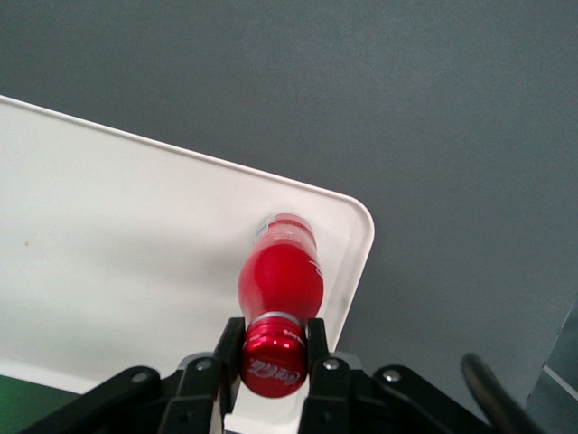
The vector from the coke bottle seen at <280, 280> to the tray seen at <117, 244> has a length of 207 millimetres.
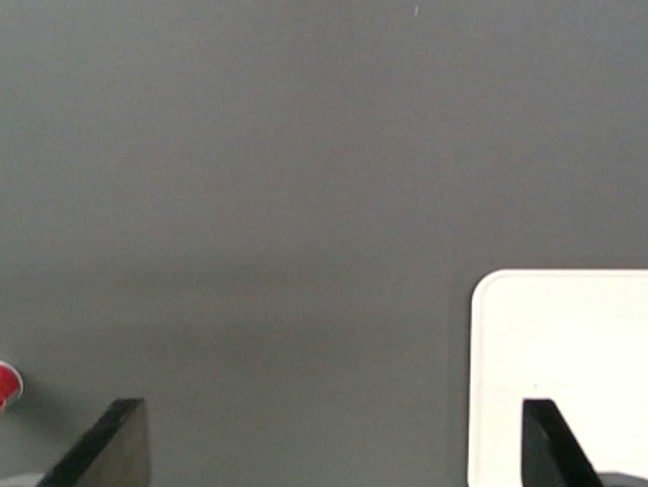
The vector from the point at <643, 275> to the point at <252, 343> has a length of 395 millimetres.
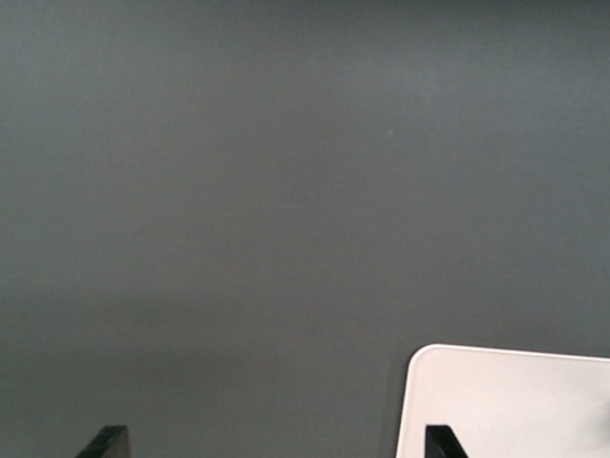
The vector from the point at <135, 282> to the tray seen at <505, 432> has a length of 503 millimetres.
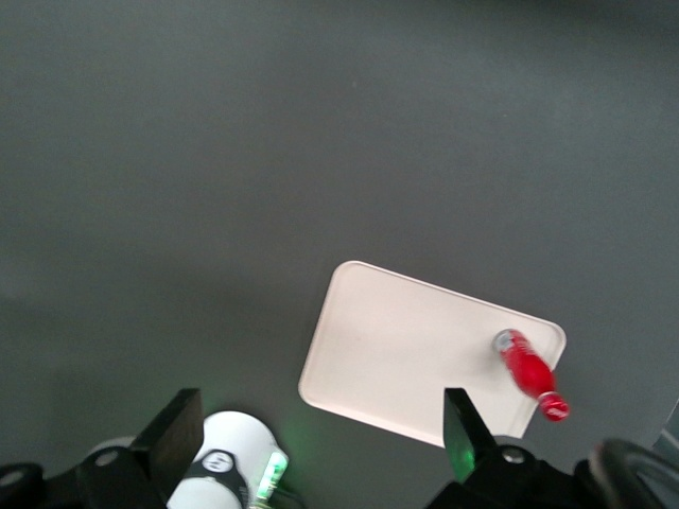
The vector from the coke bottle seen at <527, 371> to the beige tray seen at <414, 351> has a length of 181 millimetres.
